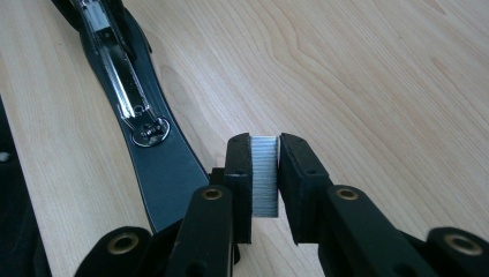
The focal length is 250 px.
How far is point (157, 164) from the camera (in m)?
0.179
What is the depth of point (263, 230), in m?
0.179
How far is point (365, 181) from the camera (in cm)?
19.4
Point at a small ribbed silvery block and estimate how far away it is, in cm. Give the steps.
Position in the image: (263, 143)
Edge pixels: (264, 136), (264, 216)
Size in pixels = 216 - 136 = 80 px
Physical size: about 3.2 cm
Depth = focal length * physical size / size in pixels = 250 * 3.2 / 80 = 10.0 cm
